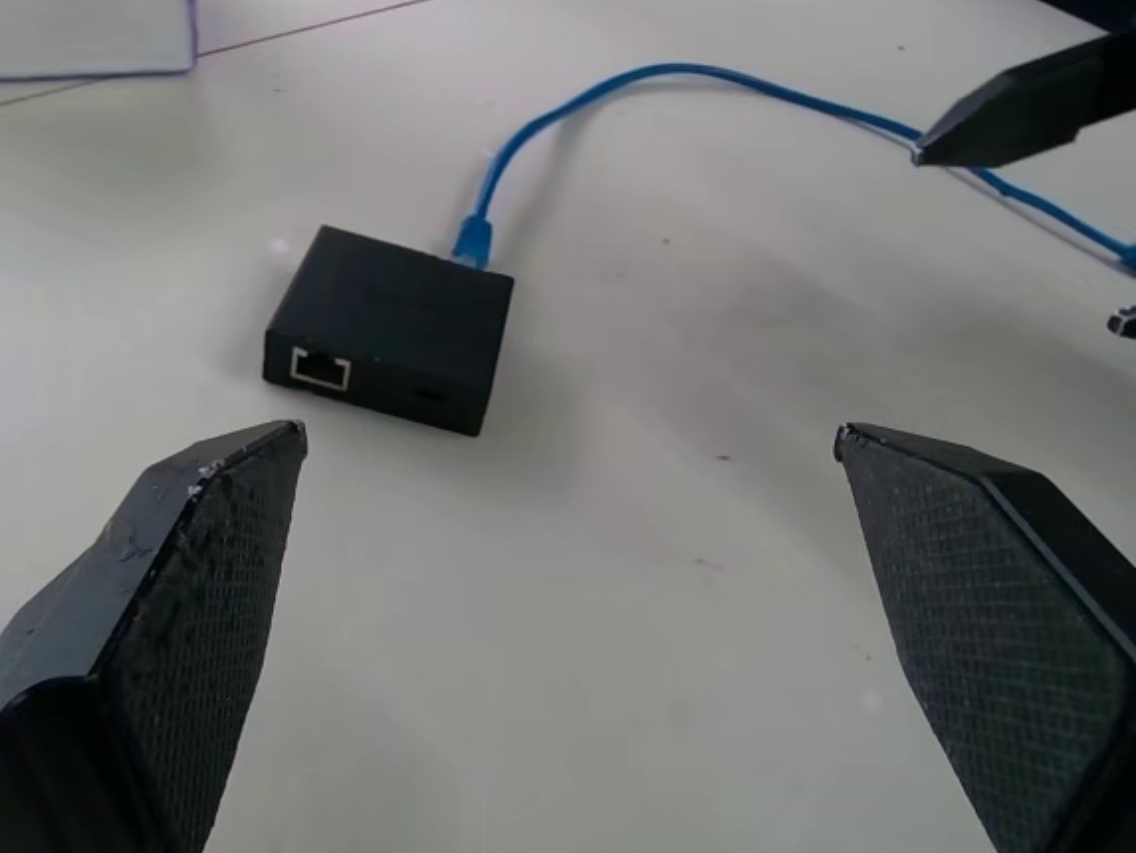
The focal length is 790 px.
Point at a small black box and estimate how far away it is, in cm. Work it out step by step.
Pixel: (385, 328)
Edge pixels: (283, 300), (497, 357)
Apparent size = √((497 − 283)² + (357 − 300)²) = 221 px
True size ≈ 5.3 cm
Depth = focal length × true size / apparent size = 790 × 5.3 / 221 = 18.9 cm
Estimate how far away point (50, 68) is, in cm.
25.1
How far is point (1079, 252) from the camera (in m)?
0.329
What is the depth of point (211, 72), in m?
0.280
